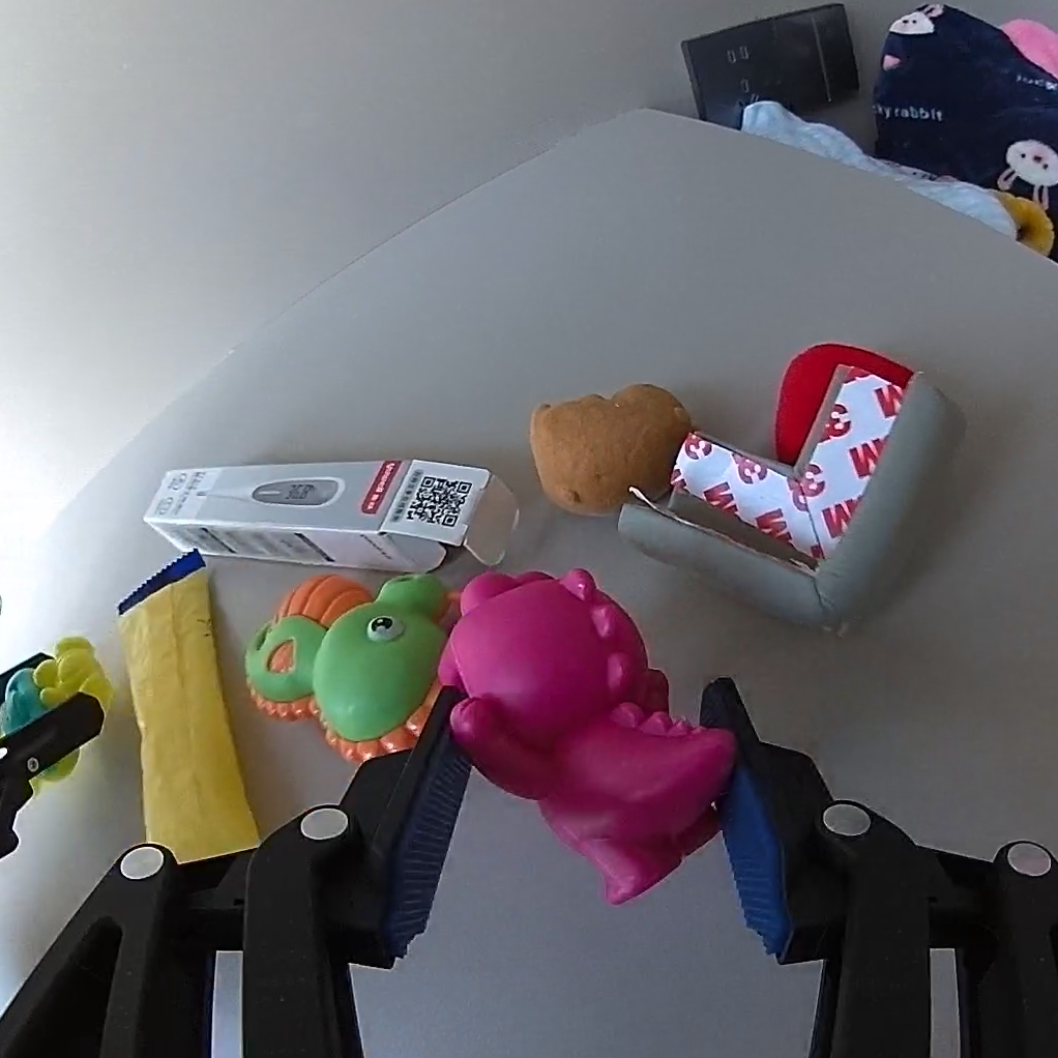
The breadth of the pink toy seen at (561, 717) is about 3 centimeters.
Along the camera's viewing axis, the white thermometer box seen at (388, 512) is 17 centimeters out.
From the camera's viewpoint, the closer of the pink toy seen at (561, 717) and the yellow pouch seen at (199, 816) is the pink toy.
